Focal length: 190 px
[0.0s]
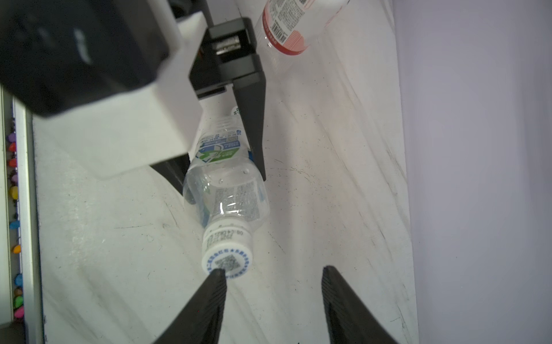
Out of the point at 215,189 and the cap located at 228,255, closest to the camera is the cap located at 228,255.
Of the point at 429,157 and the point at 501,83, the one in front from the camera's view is the point at 501,83.
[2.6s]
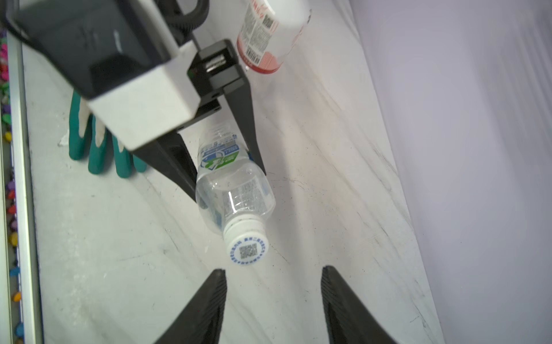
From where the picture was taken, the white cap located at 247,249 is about twelve centimetres away.
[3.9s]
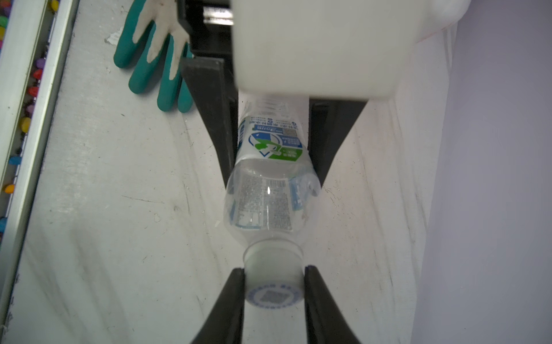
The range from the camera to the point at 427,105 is forty-six centimetres.
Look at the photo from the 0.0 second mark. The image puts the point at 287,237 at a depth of thirty-seven centimetres.
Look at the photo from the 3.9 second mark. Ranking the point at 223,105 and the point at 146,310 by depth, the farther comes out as the point at 146,310.
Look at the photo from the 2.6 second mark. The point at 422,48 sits forty-seven centimetres from the camera.
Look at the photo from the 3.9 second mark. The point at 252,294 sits nine centimetres from the camera.
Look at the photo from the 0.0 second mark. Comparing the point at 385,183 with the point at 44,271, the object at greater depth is the point at 385,183.
